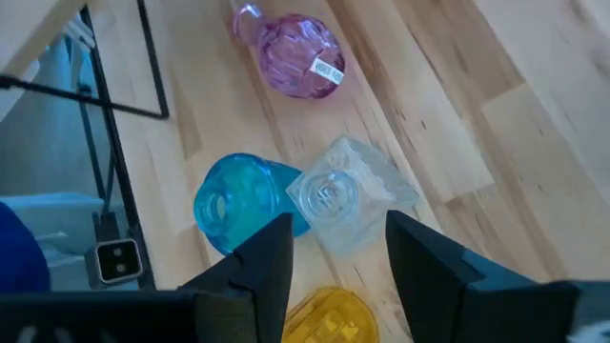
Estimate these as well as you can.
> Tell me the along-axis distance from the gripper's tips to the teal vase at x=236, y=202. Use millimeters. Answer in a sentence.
In the pointing direction, the distance still to close between the jaws and the teal vase at x=236, y=202 is 75 mm.
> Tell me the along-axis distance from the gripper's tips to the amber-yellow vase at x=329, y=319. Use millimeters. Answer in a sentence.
In the pointing direction, the distance still to close between the jaws and the amber-yellow vase at x=329, y=319 is 60 mm.
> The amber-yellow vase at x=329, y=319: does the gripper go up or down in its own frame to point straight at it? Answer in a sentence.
In the gripper's frame, pointing straight at the amber-yellow vase at x=329, y=319 requires the gripper to move down.
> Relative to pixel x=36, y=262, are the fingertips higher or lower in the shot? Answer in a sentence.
In the shot, the fingertips appear higher than pixel x=36, y=262.
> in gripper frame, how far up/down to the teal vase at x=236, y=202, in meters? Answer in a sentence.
In the gripper's own frame, the vertical correction needed to align with the teal vase at x=236, y=202 is 0.029 m down.
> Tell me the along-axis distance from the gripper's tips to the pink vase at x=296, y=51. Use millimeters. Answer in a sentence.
In the pointing direction, the distance still to close between the jaws and the pink vase at x=296, y=51 is 139 mm.
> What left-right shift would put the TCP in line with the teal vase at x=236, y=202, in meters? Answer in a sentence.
The lateral shift required before the jaws line up with the teal vase at x=236, y=202 is 0.056 m left.
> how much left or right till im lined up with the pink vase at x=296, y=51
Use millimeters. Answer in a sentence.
Compared with the fingertips, the pink vase at x=296, y=51 sits off to the side by 20 mm left.
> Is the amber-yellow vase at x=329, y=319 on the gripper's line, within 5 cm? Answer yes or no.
no
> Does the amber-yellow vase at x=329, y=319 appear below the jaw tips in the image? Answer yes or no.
Yes.
